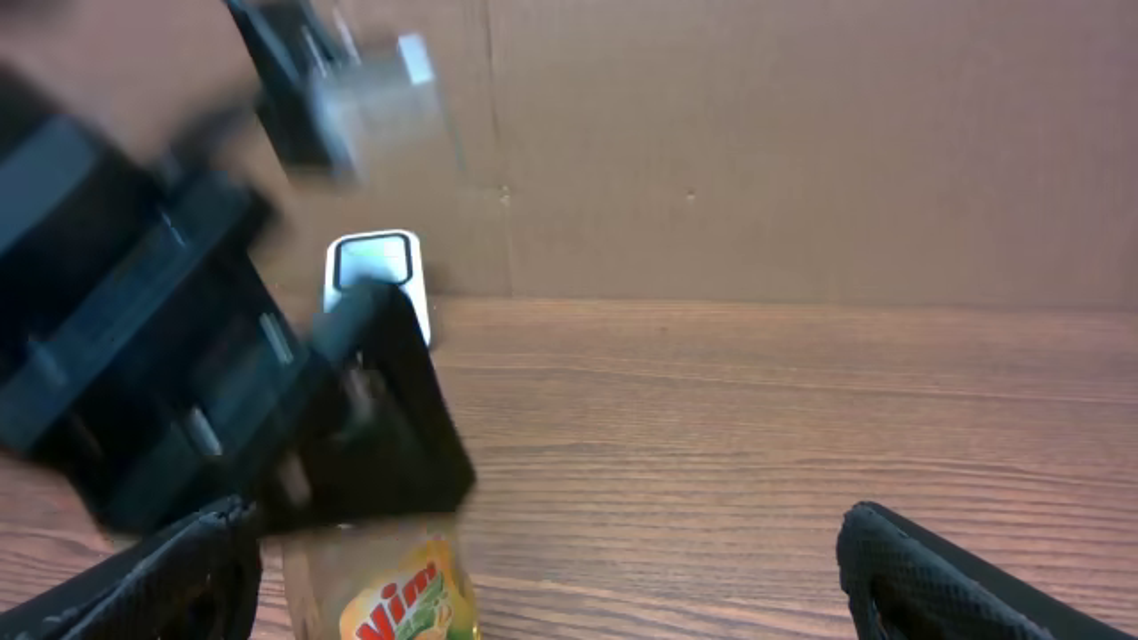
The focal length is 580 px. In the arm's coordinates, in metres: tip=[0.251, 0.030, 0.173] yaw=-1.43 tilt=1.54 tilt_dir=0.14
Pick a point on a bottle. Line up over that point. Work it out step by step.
Bottle: at (406, 596)
Going straight down, the gripper lands: below the picture
Gap right in the picture ≈ -0.055 m
Gap up in the picture ≈ 0.057 m
Picture right, in the arm's axes = (cos(yaw), sin(yaw)) = (cos(-1.43), sin(-1.43)) = (0.140, -0.990)
Picture up, in the arm's axes = (-sin(yaw), cos(yaw)) = (0.990, 0.140)
Move = gap right * picture right + gap up * picture up = -0.055 * (0.140, -0.990) + 0.057 * (0.990, 0.140) = (0.049, 0.062) m
Goal = tip + move = (0.251, 0.030) + (0.049, 0.062) = (0.300, 0.092) m
Distance to move = sqrt(0.049^2 + 0.062^2) = 0.079 m
Lined up before moving (within 0.02 m)? 0.079 >= 0.02, so no
